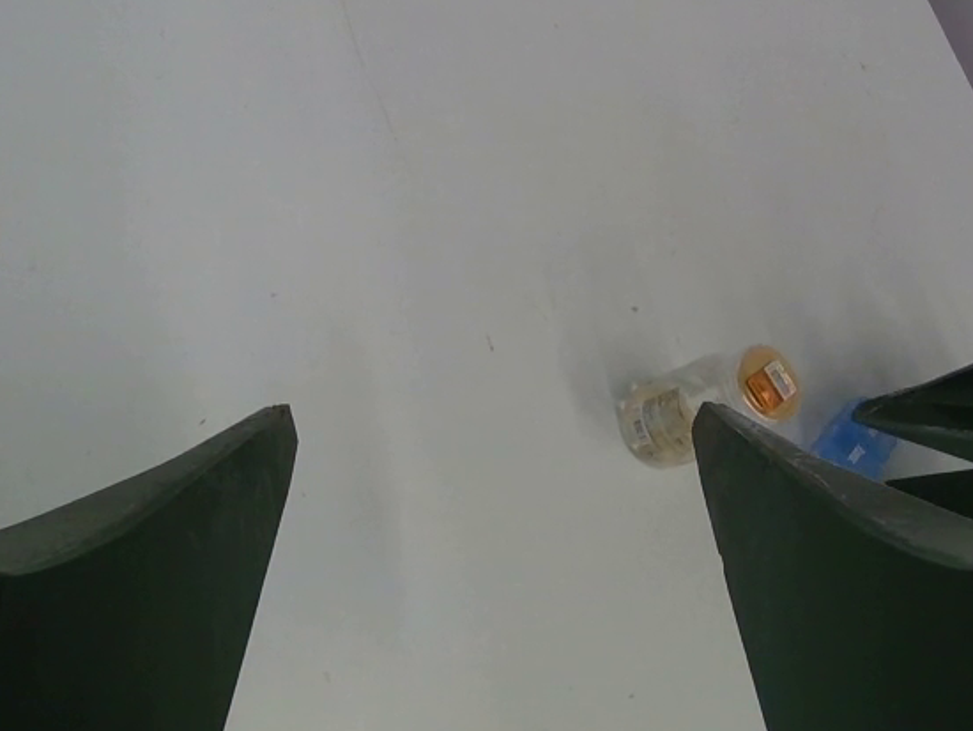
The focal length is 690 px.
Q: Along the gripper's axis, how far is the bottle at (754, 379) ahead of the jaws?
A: Estimated 105 millimeters.
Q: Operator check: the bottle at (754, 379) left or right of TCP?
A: Going by the photo, right.
